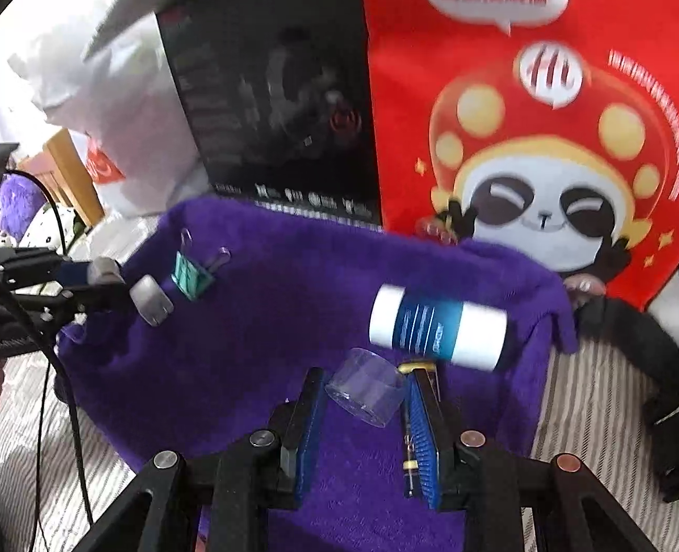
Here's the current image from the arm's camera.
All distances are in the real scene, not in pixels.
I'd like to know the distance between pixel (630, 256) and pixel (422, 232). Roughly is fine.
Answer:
I'd say 6 in.
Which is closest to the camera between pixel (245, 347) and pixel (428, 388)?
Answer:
Pixel (428, 388), by the look of it.
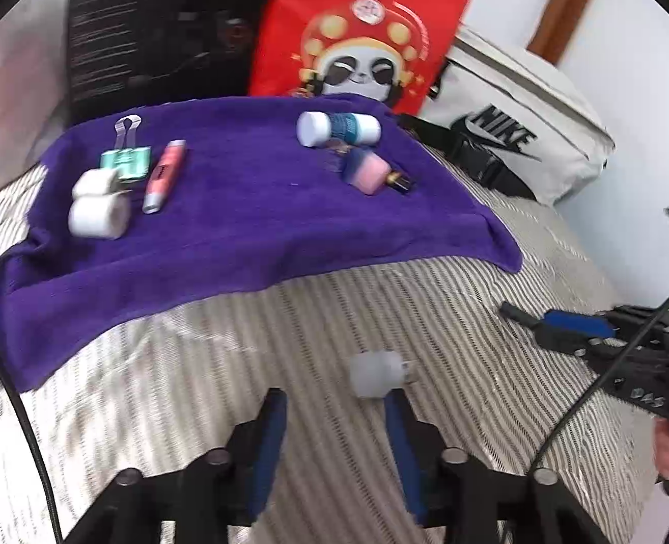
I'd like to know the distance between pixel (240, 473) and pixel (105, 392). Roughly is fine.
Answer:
I'd say 4 in.
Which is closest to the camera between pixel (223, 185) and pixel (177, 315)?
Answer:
Pixel (177, 315), by the look of it.
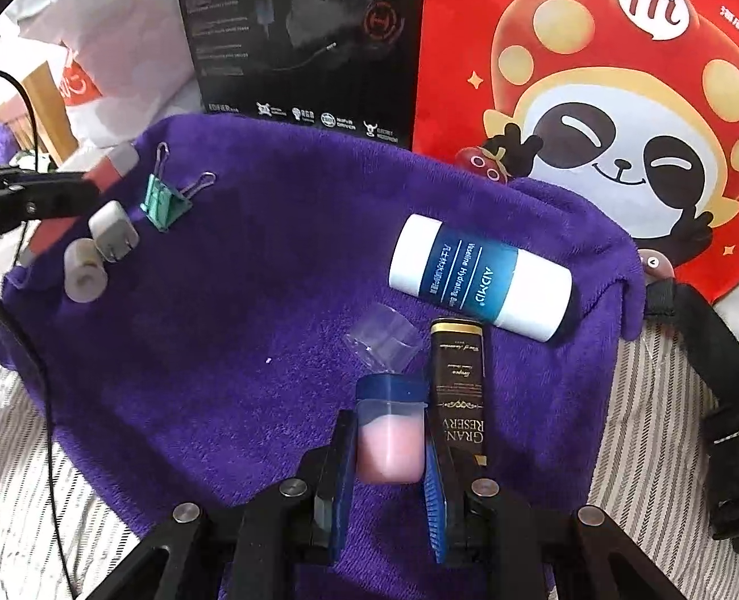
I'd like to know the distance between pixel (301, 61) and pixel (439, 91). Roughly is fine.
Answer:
I'd say 4 in.
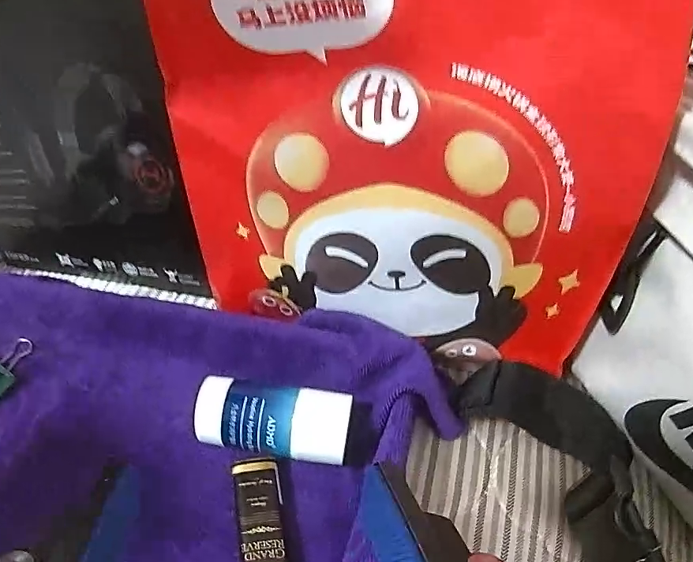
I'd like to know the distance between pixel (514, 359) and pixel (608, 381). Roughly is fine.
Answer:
I'd say 2 in.
